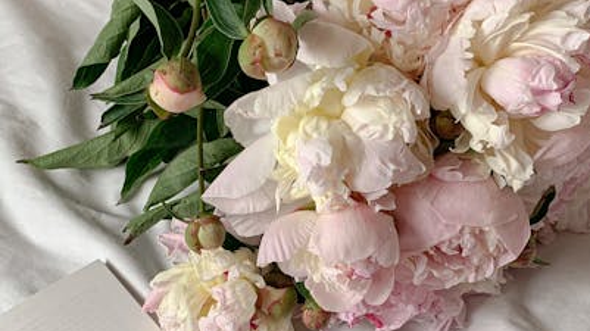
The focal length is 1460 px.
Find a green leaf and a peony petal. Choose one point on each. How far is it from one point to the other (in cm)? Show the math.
Green leaf: at (127, 12), depth ~ 76.3 cm
Peony petal: at (267, 102), depth ~ 63.4 cm
Gap in the image plane ~ 10.6 cm
Depth gap = 76.3 - 63.4 = 12.9 cm
Total distance = sqrt(gap in the image plane**2 + depth gap**2) = sqrt(10.6**2 + 12.9**2) = 16.7 cm
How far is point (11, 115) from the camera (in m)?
0.872
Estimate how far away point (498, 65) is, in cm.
63.2
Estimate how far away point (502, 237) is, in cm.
67.2
